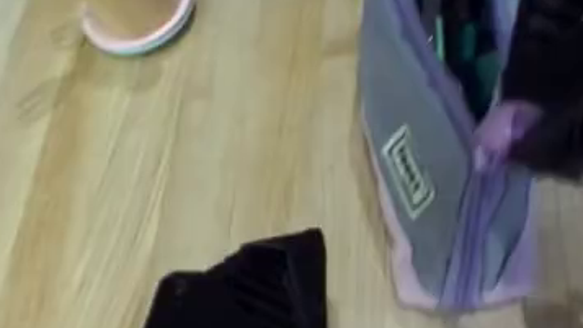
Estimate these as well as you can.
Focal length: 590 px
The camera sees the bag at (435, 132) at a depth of 0.253 metres.
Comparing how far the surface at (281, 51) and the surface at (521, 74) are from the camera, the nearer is the surface at (521, 74).
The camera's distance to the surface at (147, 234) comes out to 0.356 metres.
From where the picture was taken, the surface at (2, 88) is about 0.433 metres away.
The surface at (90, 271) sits 0.352 metres from the camera.
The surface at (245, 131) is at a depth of 0.376 metres.
